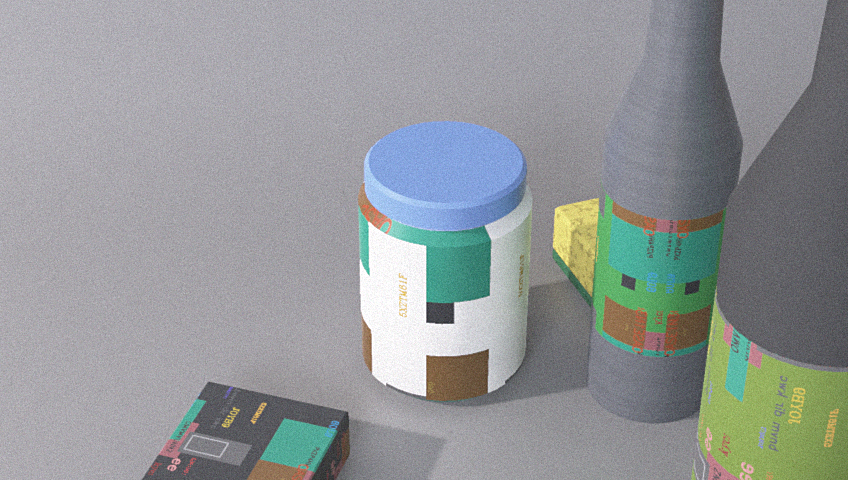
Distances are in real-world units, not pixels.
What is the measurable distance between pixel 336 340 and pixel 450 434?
9.0 centimetres

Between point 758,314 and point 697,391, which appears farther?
point 697,391

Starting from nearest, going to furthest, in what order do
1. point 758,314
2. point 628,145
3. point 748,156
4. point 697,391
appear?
point 758,314 < point 628,145 < point 697,391 < point 748,156

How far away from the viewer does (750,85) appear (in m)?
1.016

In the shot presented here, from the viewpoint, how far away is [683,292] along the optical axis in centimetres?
70.8

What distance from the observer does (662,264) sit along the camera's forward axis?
27.52 inches

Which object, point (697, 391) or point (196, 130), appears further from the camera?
point (196, 130)

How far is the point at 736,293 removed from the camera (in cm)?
56.0

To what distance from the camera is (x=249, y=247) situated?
2.851ft

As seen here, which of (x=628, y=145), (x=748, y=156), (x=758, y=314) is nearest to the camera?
(x=758, y=314)

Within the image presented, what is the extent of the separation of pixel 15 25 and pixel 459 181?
48.8cm

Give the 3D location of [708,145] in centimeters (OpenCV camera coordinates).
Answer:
(11.9, -4.0, 67.1)

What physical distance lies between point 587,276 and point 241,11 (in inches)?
15.47

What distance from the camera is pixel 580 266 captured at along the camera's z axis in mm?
825

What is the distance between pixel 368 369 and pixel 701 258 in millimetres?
179

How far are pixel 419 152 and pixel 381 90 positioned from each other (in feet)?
0.936

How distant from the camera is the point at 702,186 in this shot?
0.677 meters

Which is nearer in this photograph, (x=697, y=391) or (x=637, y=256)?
(x=637, y=256)

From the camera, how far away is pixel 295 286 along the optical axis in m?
0.840

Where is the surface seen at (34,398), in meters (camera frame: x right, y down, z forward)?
(-0.186, 0.076, 0.766)

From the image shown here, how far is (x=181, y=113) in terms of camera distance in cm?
98.7

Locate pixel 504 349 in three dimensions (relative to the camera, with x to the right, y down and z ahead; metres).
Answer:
(0.038, 0.051, 0.752)

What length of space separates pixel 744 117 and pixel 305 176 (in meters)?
0.274
